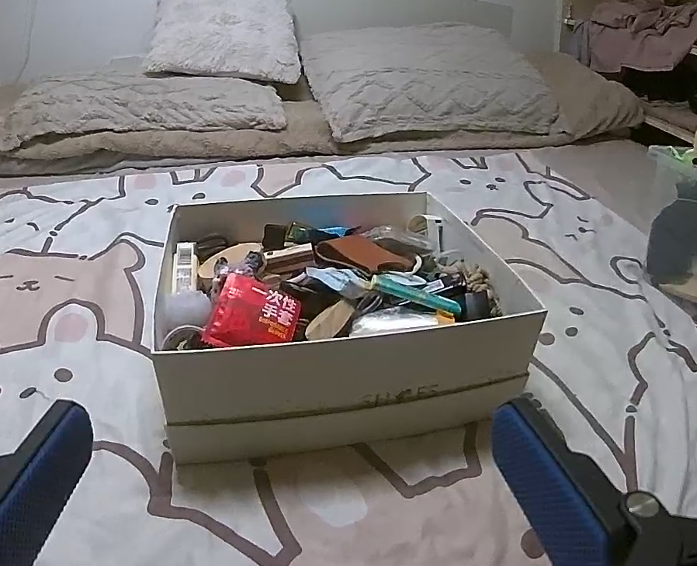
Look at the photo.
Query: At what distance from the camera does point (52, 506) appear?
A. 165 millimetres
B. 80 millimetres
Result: B. 80 millimetres
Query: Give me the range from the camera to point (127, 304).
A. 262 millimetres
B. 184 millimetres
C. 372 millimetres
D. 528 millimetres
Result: D. 528 millimetres
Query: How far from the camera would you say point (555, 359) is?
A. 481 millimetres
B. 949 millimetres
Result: A. 481 millimetres
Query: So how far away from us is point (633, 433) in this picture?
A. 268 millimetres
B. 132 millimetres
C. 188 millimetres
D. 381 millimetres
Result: D. 381 millimetres
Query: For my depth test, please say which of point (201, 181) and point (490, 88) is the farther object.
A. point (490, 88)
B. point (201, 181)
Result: A. point (490, 88)
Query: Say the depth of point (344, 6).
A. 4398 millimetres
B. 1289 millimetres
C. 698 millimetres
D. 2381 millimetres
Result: B. 1289 millimetres
